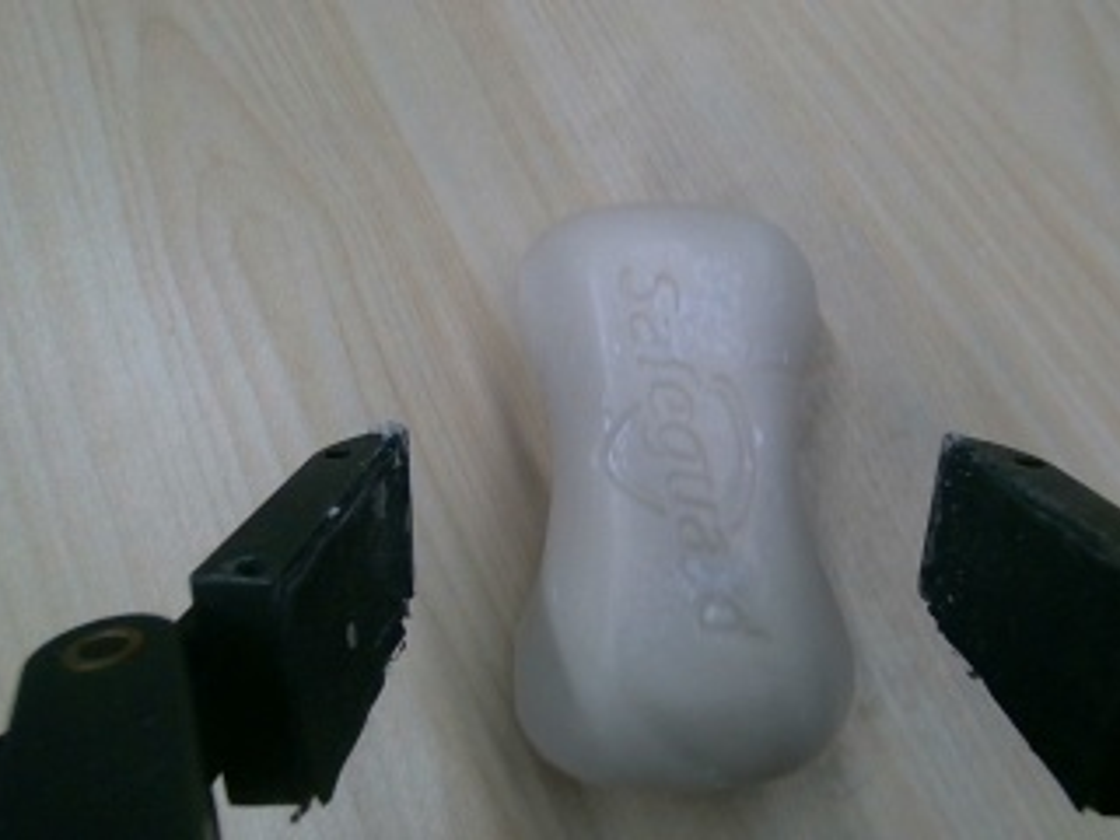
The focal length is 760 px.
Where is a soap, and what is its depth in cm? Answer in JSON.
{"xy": [680, 656], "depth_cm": 10.6}
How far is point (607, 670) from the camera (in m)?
0.107
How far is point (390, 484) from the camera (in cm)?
8.9
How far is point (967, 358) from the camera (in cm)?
15.2
